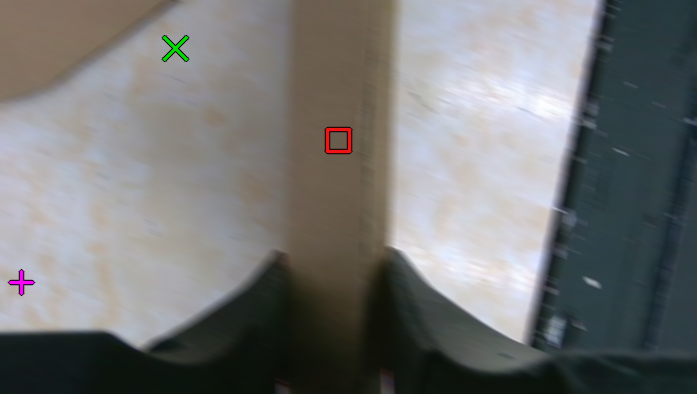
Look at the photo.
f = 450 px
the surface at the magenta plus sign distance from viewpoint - 257 mm
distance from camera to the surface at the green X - 261 mm
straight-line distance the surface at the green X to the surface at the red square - 188 mm
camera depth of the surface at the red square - 119 mm
